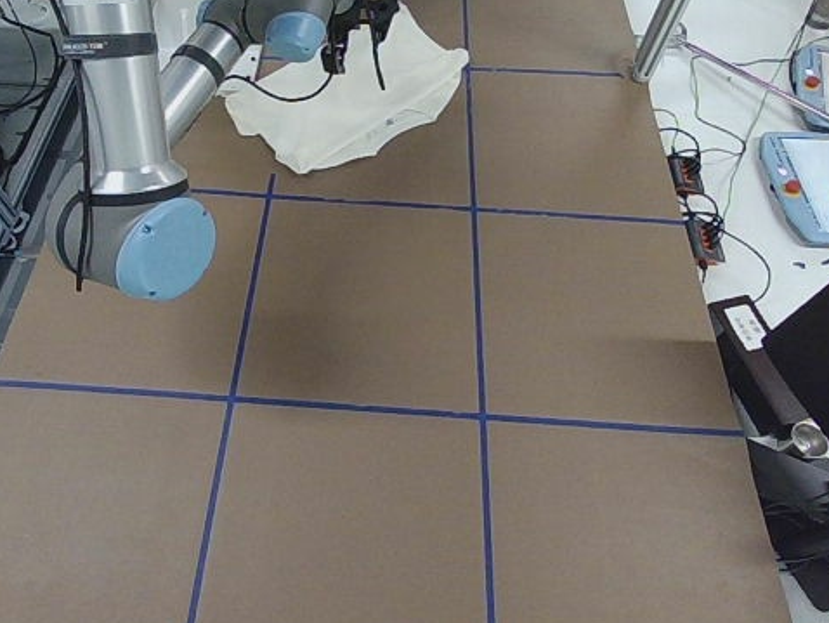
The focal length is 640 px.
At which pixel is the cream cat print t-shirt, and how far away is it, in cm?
(304, 118), 134.7 cm
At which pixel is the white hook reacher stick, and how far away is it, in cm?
(682, 37), 166.7 cm
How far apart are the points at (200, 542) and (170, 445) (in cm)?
14.8
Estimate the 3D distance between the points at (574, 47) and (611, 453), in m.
0.93
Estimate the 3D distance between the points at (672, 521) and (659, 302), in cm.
35.9
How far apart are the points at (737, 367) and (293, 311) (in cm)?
76.9
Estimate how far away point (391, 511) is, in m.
0.92
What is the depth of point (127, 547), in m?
0.90
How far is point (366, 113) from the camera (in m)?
1.36
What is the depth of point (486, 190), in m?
1.26
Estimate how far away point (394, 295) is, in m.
1.12
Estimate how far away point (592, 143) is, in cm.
133.2
